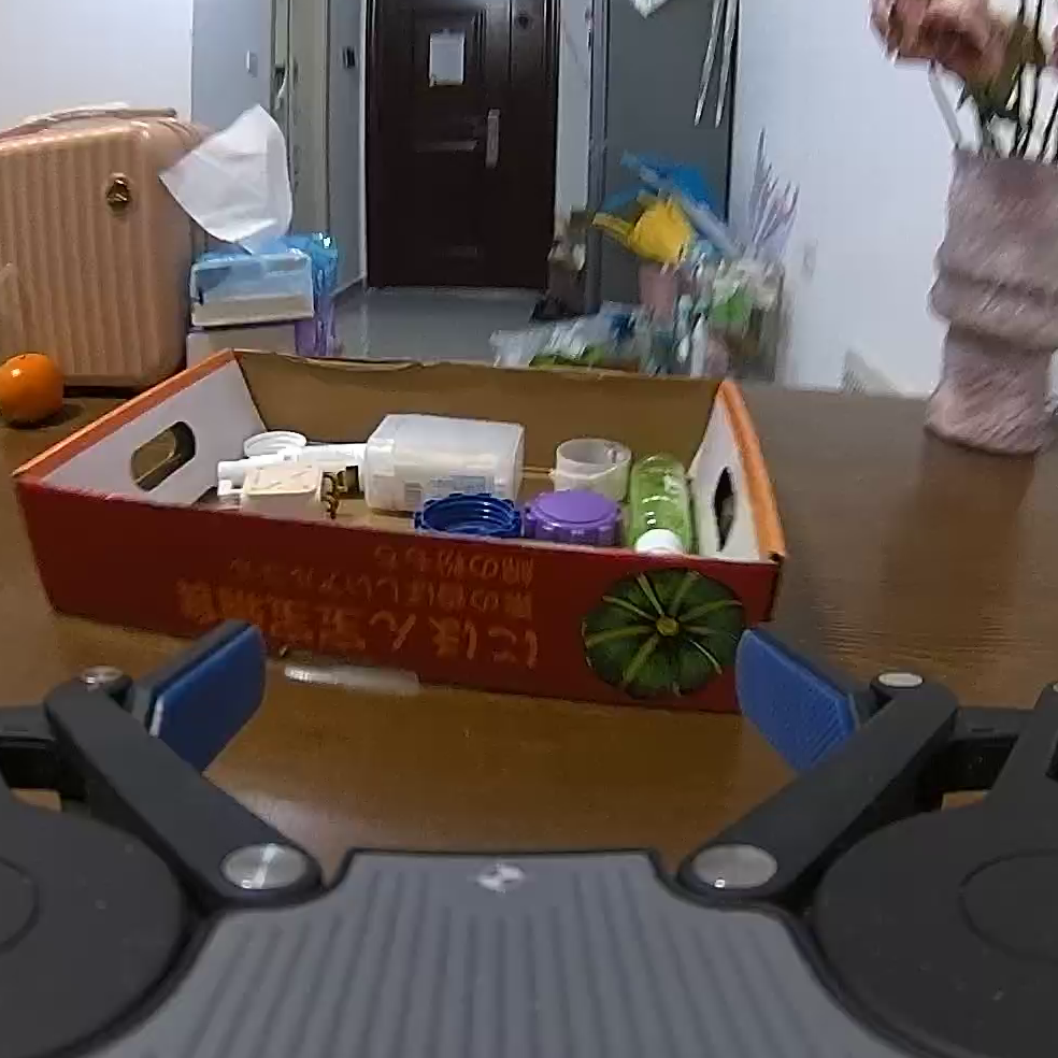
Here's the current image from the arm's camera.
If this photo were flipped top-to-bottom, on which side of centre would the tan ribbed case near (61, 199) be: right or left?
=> Left
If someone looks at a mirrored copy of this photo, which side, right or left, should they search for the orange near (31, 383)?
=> Right
